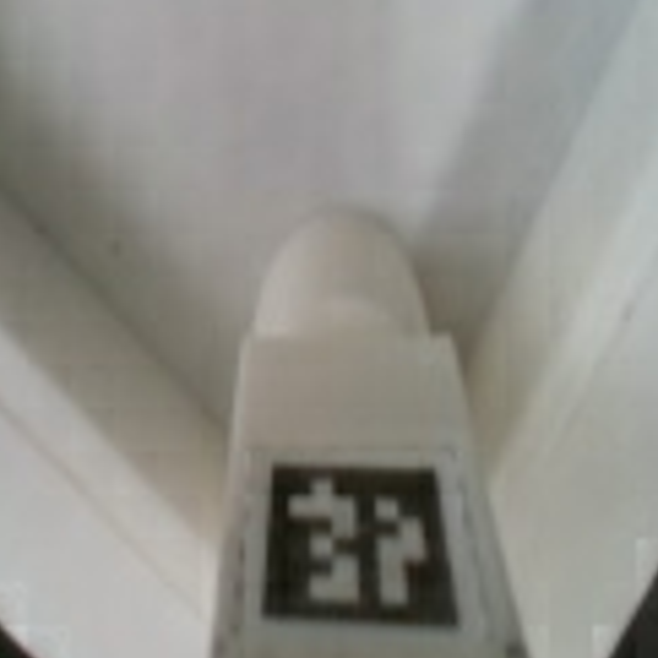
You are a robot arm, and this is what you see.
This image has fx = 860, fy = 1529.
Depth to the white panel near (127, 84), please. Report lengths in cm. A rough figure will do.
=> 15
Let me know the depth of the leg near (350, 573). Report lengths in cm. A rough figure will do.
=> 9
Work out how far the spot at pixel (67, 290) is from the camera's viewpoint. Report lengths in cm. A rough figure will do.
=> 15
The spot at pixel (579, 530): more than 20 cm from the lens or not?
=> No.
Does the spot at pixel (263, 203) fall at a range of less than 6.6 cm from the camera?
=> No.
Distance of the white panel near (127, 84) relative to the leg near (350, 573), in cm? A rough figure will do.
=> 8
